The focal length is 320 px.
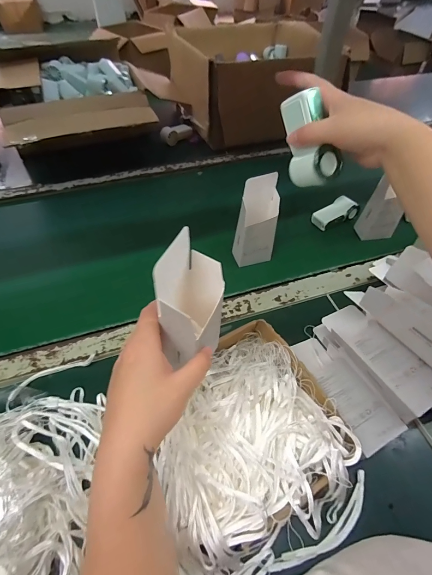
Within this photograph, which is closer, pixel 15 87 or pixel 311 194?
pixel 311 194

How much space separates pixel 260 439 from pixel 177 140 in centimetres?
76.7

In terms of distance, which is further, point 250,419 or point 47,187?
point 47,187

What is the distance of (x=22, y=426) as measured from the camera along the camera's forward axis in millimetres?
364

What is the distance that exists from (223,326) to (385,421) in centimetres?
23.8

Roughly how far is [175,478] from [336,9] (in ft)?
2.846

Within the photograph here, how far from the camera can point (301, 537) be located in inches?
12.89

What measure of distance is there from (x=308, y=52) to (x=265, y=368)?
1072 mm

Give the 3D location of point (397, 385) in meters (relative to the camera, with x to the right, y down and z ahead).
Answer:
(0.195, 0.105, 0.342)

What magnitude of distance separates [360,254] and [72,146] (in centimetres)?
77.9

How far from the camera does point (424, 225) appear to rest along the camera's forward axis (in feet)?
0.965

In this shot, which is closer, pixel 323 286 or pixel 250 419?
pixel 250 419

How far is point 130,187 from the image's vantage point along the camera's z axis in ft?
2.423

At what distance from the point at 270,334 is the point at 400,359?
152 millimetres

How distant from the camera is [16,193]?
703 millimetres

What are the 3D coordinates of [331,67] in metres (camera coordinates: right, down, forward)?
(0.258, -0.492, 0.710)

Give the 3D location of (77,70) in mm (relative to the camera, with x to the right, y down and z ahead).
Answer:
(-361, -568, 829)

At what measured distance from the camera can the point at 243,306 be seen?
1.667 feet

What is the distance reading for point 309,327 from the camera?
483 millimetres

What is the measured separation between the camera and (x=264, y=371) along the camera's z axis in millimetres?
396

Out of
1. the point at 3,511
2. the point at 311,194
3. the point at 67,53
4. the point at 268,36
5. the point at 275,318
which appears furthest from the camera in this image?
the point at 268,36

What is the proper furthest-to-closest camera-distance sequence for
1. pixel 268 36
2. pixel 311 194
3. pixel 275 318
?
pixel 268 36 → pixel 311 194 → pixel 275 318

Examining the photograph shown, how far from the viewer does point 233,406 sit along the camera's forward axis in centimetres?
35.8
